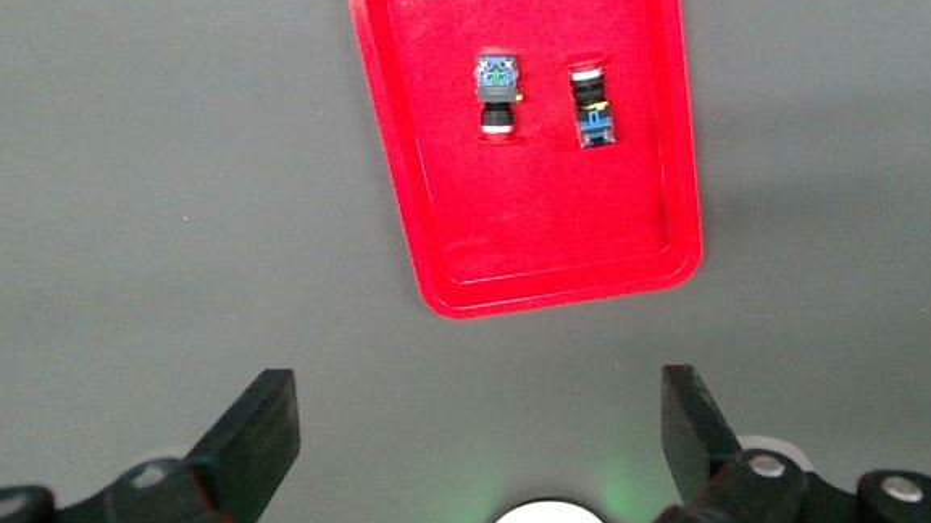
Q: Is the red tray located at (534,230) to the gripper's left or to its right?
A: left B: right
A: B
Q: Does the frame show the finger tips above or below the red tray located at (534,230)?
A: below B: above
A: A
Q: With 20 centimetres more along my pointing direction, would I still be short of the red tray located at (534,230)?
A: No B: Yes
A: B
